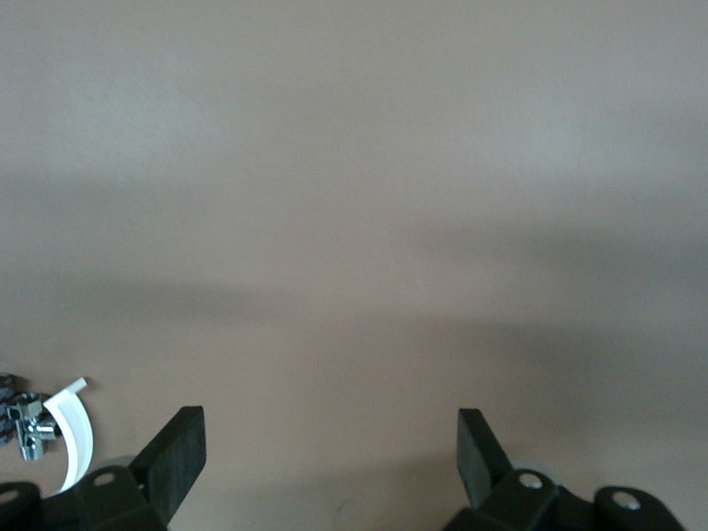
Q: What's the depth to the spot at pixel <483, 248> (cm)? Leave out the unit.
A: 36.9
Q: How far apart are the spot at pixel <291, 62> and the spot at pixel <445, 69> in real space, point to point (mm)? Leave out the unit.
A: 121
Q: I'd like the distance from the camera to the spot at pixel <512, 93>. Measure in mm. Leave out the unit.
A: 341
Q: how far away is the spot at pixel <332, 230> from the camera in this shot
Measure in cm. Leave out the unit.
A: 36.2
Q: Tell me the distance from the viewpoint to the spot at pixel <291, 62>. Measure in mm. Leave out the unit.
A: 332
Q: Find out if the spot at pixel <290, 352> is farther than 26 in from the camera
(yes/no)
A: No.
